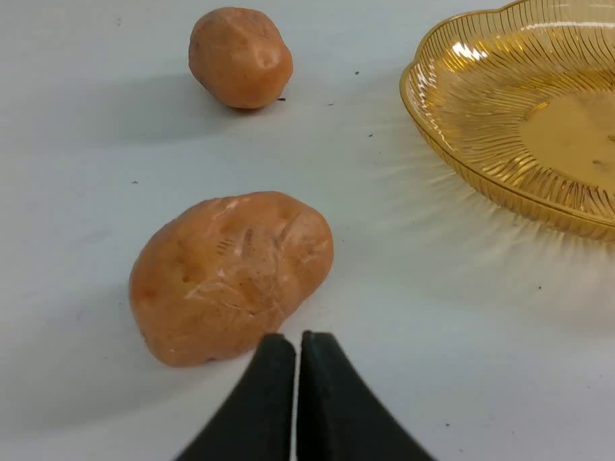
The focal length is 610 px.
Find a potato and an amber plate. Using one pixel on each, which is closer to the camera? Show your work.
Potato: at (234, 263), depth ≈ 23.2 cm
Amber plate: at (557, 82), depth ≈ 40.6 cm
Depths: 23.2 < 40.6
Answer: potato
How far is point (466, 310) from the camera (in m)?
0.280
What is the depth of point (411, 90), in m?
0.358
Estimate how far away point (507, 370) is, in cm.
25.5
